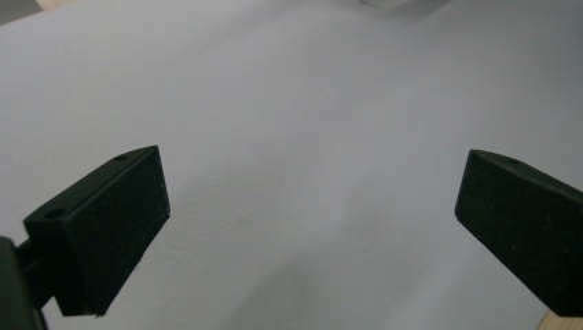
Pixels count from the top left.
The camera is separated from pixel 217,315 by 14.0 cm.
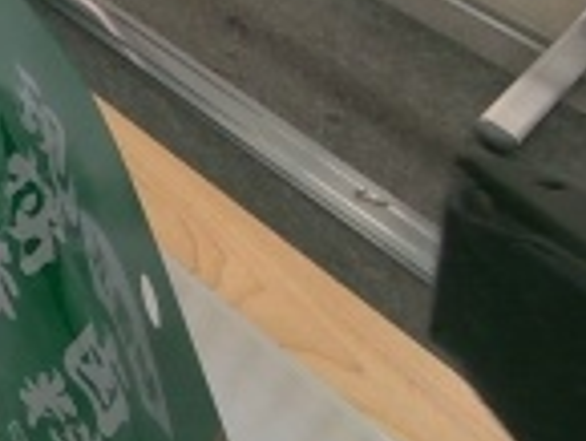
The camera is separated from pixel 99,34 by 142.4 cm.
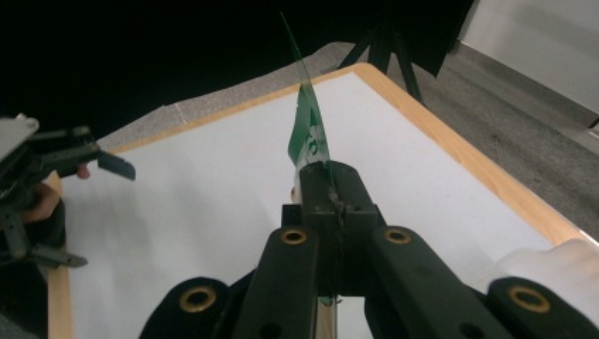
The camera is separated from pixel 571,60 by 129.2 cm.
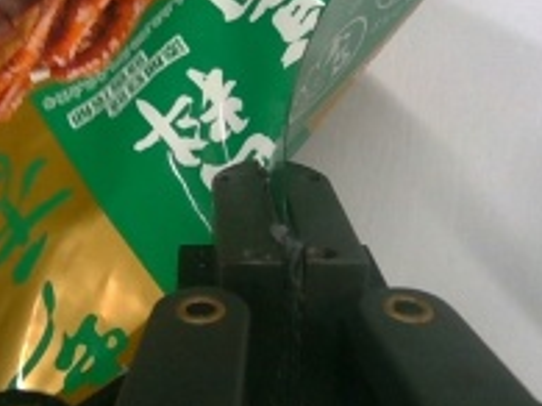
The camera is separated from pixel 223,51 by 18.5 cm.
